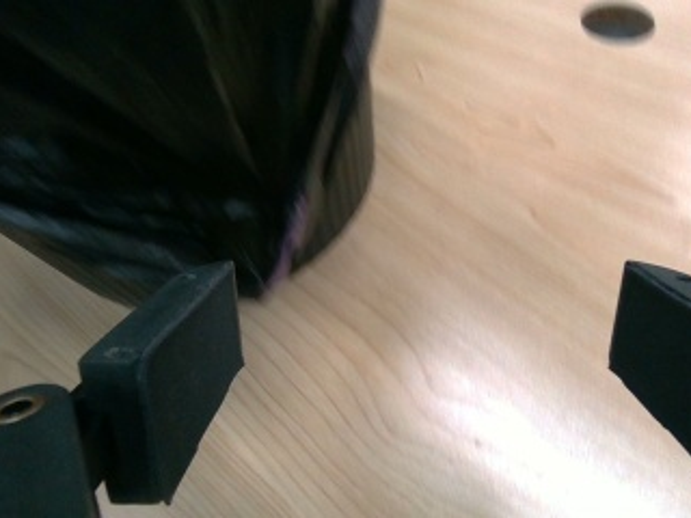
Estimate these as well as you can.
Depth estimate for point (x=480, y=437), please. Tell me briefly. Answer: Maybe 19.0 cm.
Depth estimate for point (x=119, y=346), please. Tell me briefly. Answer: Maybe 6.5 cm.
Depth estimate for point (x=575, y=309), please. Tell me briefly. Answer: Maybe 21.1 cm.
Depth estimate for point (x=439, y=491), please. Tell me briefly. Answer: Maybe 18.3 cm.
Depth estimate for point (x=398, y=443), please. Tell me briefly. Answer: Maybe 19.4 cm.
